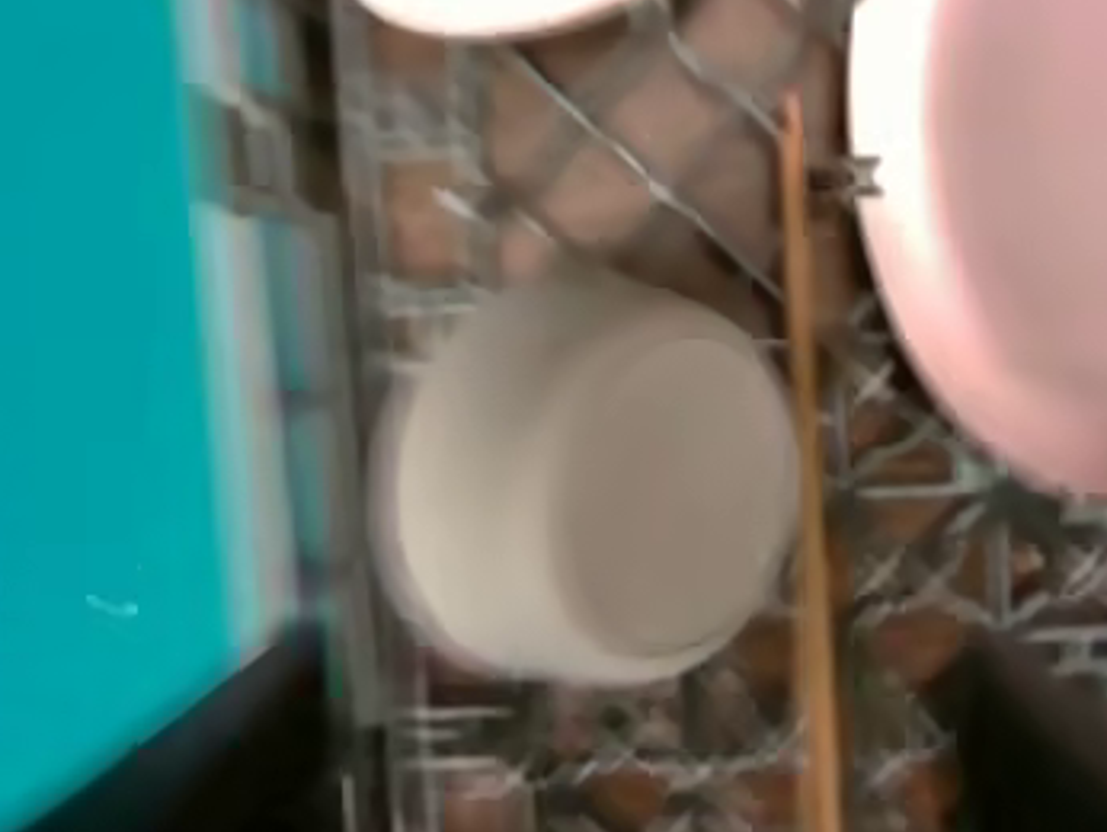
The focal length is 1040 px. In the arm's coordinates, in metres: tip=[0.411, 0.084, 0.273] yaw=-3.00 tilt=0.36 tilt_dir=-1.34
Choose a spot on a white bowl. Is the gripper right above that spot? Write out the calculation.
White bowl: at (590, 446)
Where the gripper would land: (665, 384)
Gap right in the image ≈ -0.018 m
Gap up in the image ≈ -0.013 m
Image right, in the arm's axes = (cos(yaw), sin(yaw)) = (cos(-3.00), sin(-3.00)) = (-0.990, -0.141)
Image up, in the arm's axes = (-sin(yaw), cos(yaw)) = (0.141, -0.990)
Move = gap right · image right + gap up · image up = -0.018 · (-0.990, -0.141) + (-0.013) · (0.141, -0.990) = (0.016, 0.015) m
New position = tip + move = (0.411, 0.084) + (0.016, 0.015) = (0.427, 0.099) m
Length of the move = √(0.016² + 0.015²) = 0.022 m
Lined up (within 0.02 m)? 0.022 ≥ 0.02, so no
